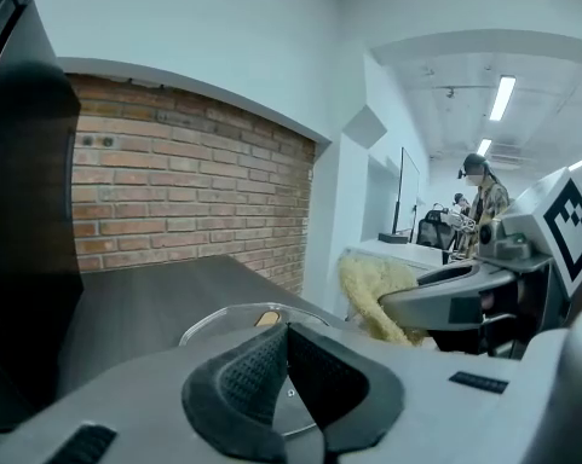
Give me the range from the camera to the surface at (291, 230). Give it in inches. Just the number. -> 43.9
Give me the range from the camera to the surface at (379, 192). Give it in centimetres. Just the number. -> 166.9
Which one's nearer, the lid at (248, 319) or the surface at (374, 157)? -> lid at (248, 319)
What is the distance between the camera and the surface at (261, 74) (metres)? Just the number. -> 0.628
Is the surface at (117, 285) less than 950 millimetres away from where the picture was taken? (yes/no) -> Yes.
